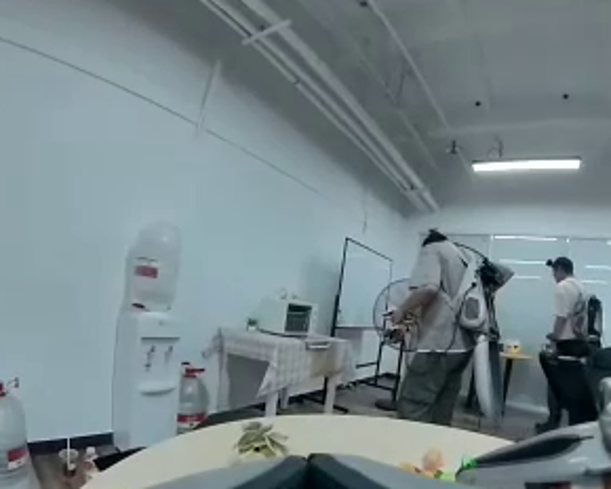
Tell me the distance between the spot at 489,60 and the spot at 298,55. I need it in feet.

~7.0 feet

Can you tell me which is farther away, the spot at 546,203 or the spot at 298,55?

The spot at 546,203

What is the distance between the camera and the spot at 388,388? I need it in feet.

~12.2 feet

